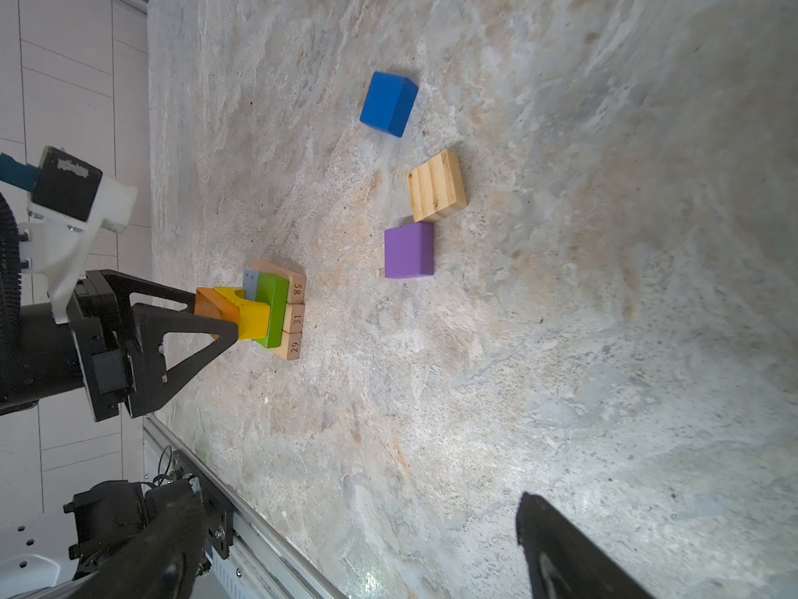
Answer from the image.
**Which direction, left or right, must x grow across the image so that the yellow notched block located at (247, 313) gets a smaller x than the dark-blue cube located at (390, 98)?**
right

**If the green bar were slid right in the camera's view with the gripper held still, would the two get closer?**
yes

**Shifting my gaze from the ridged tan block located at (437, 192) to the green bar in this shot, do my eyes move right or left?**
left

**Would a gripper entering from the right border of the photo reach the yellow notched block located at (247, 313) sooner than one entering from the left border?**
no

